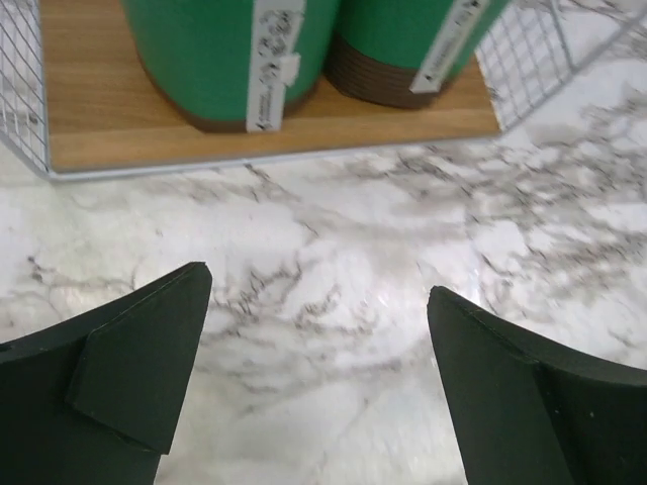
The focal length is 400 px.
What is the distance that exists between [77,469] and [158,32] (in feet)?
0.547

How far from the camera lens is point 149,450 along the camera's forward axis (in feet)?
0.347

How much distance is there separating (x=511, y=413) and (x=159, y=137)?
0.223m

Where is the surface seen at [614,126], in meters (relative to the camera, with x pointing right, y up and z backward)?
(0.245, 0.103, -0.333)

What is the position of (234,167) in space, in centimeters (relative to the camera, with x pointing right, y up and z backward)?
(-5.8, 5.0, -24.8)

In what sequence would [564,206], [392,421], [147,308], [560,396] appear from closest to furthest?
[560,396] → [147,308] → [392,421] → [564,206]

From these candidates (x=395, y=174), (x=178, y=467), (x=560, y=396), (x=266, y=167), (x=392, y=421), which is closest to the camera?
(x=560, y=396)

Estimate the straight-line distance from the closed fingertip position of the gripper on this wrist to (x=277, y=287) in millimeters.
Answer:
91

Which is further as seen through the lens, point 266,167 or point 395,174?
point 395,174

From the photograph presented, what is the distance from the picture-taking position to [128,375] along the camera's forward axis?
0.095m

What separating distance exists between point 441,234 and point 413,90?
3.78 inches

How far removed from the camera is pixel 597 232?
0.990ft

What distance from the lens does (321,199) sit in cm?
25.7

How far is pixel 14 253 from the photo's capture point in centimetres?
21.0

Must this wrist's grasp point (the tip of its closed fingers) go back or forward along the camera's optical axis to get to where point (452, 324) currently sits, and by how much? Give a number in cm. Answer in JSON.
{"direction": "back", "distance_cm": 3.2}

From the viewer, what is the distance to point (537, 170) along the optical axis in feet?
0.994

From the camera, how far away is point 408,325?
0.819 ft

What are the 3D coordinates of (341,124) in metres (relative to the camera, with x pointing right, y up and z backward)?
(0.010, 0.080, -0.259)

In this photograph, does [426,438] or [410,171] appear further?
[410,171]

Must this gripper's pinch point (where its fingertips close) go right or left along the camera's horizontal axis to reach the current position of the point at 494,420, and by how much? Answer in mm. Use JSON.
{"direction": "right", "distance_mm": 44}

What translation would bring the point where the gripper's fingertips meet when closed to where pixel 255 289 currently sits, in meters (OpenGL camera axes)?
(-0.035, -0.006, -0.084)

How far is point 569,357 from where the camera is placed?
0.080 meters

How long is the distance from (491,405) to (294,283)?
161mm

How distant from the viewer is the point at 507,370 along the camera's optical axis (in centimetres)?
8.2

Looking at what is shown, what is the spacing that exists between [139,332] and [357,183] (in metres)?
0.190

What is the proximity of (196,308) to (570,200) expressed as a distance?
291 mm

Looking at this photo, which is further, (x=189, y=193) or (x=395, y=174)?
(x=395, y=174)
